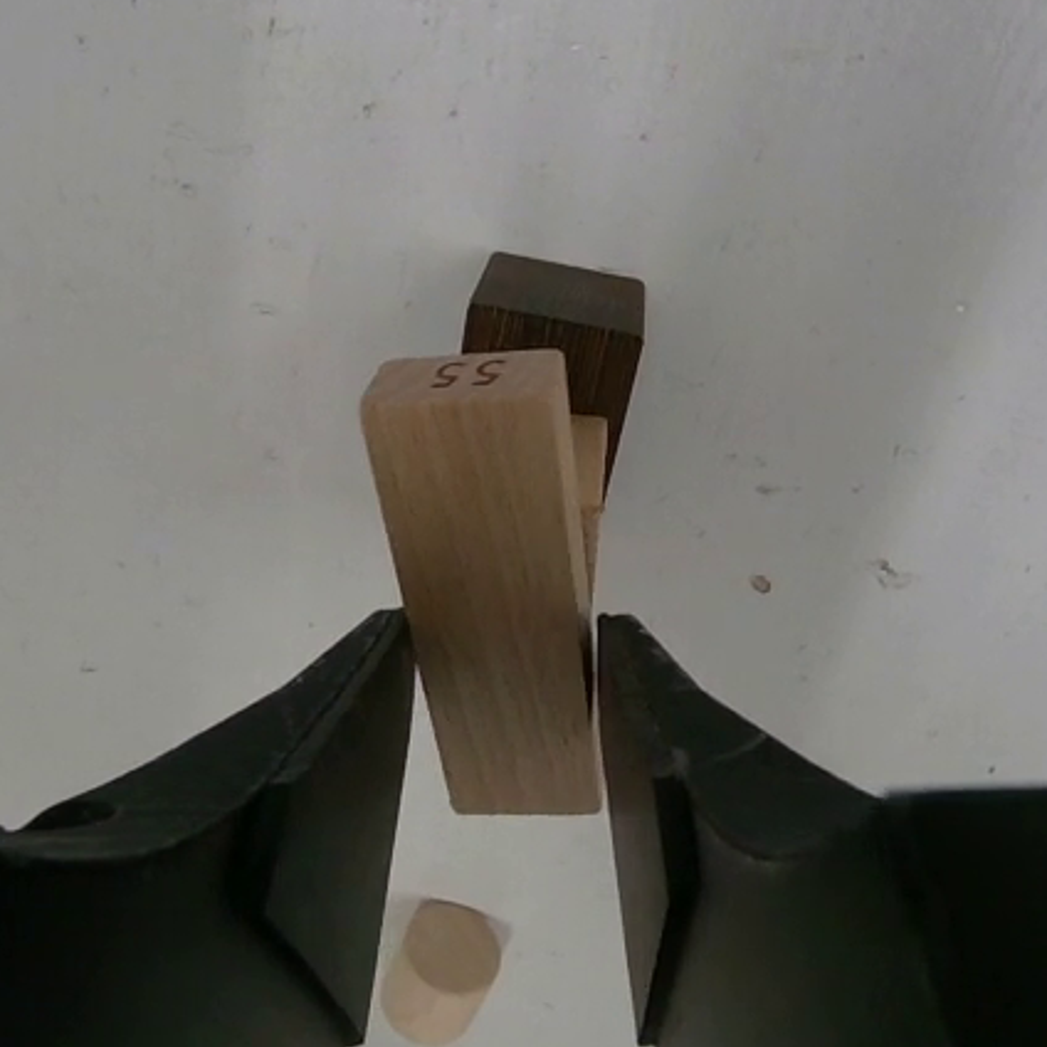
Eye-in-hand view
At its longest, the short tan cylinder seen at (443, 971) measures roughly 4.0 cm.
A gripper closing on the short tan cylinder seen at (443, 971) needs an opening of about 2.7 cm.
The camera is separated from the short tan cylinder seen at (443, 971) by 27.1 cm.
